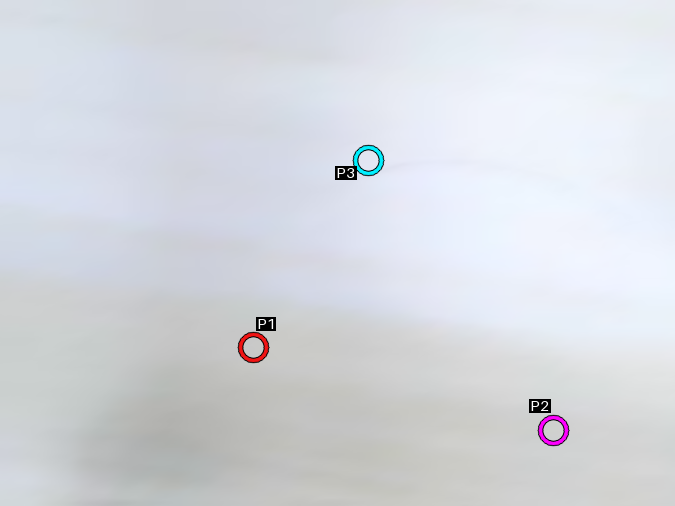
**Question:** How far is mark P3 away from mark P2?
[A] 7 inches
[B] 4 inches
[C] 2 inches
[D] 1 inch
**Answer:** [C] 2 inches

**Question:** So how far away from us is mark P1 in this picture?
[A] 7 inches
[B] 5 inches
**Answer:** [B] 5 inches

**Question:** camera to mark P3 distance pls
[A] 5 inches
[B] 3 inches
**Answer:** [A] 5 inches

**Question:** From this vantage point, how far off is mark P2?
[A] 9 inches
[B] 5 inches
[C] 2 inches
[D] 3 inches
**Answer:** [B] 5 inches

